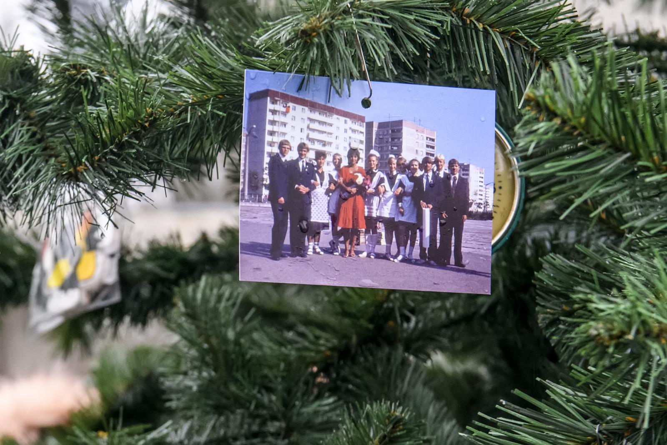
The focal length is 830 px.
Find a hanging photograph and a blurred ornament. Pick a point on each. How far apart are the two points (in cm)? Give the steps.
Hanging photograph: at (365, 184), depth: about 48.1 cm
Blurred ornament: at (505, 191), depth: about 53.7 cm
Difference across the image: about 9.2 cm
Depth difference = 53.7 - 48.1 = 5.6 cm
Distance = sqrt(difference across the image^2 + depth difference^2) = sqrt(9.2^2 + 5.6^2) = 10.8 cm
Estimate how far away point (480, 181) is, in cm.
49.1
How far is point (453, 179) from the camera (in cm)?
48.8
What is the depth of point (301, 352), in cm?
64.4
